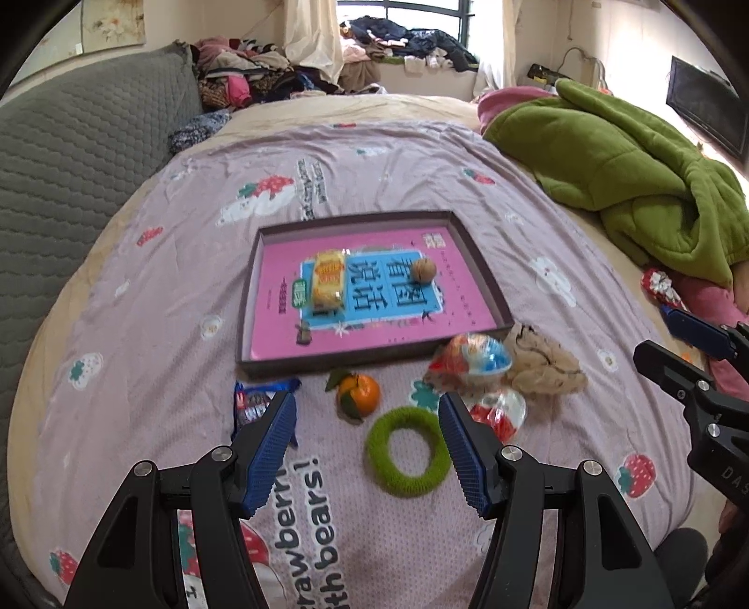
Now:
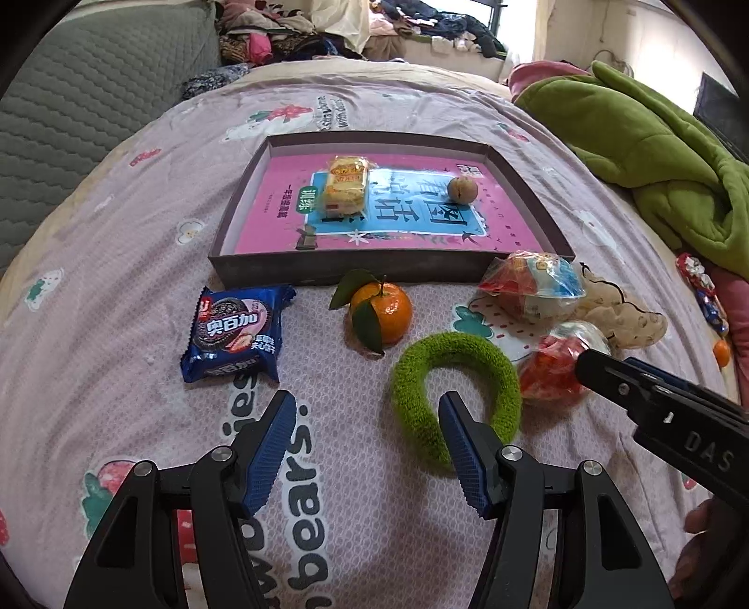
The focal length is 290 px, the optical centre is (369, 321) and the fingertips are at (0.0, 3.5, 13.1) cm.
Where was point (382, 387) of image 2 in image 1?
[363, 444]
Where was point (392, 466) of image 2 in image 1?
[371, 493]
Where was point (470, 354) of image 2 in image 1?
[417, 421]
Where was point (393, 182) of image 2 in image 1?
[367, 267]
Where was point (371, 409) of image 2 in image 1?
[357, 458]
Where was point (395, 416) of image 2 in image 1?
[372, 462]
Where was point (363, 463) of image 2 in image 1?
[354, 490]
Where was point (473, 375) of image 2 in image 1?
[423, 432]
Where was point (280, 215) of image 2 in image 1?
[280, 311]
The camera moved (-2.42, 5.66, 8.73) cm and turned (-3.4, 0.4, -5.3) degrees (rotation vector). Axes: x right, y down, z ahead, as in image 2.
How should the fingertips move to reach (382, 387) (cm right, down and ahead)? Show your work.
Same point in image 1: (363, 444)
Lens distortion: too large to triangulate
Depth by eye ~ 16.2 cm
Right of the camera = (x - centre x) * depth / focal length = (382 - 369) * 16.2 / 290 = 0.7 cm
Down from the camera = (y - centre y) * depth / focal length = (387 - 321) * 16.2 / 290 = 3.7 cm
From the fingertips = (right, down, depth) - fingertips = (0.7, 3.7, 16.2) - (0.0, 3.5, 13.1) = (0.7, 0.2, 3.1) cm
Is that point where the fingertips would close? no
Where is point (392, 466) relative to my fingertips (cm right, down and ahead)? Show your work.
Same point in image 1: (371, 493)
Lens distortion: too large to triangulate
Depth by eye ~ 13.4 cm
Right of the camera ~ 1.1 cm
Down from the camera ~ 7.4 cm
From the fingertips = (right, down, depth) - fingertips = (1.1, 7.4, 13.4) - (0.0, 3.5, 13.1) = (1.1, 3.9, 0.3) cm
Is that point where the fingertips would close? no
